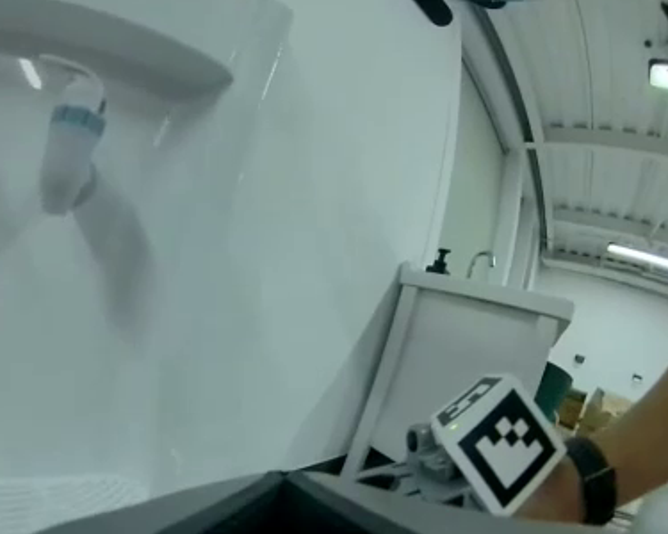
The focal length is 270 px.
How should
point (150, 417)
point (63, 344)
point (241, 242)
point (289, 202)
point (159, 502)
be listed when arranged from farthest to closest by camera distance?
point (289, 202), point (241, 242), point (150, 417), point (63, 344), point (159, 502)

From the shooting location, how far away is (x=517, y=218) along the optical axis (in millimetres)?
2536

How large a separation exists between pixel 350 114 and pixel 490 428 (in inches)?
28.91

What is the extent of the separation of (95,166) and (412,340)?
873 millimetres

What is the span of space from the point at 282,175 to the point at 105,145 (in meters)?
0.44

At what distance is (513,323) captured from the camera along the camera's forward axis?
682 millimetres

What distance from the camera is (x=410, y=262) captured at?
0.96 metres

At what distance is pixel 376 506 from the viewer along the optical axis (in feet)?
0.20

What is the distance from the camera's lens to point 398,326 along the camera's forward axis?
0.88 metres

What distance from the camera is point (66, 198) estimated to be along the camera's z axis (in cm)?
8.7

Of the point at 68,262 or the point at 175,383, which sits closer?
the point at 68,262

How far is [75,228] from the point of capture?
11.5 centimetres

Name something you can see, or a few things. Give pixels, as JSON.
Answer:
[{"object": "blue tap", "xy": [81, 123]}]

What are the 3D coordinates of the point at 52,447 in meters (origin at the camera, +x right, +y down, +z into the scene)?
(-0.178, 0.103, 0.086)

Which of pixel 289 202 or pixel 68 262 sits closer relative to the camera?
pixel 68 262

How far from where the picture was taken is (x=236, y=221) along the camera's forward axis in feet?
1.57

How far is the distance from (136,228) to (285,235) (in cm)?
42.4

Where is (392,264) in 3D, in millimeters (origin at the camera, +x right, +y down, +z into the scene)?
(187, -11, 880)
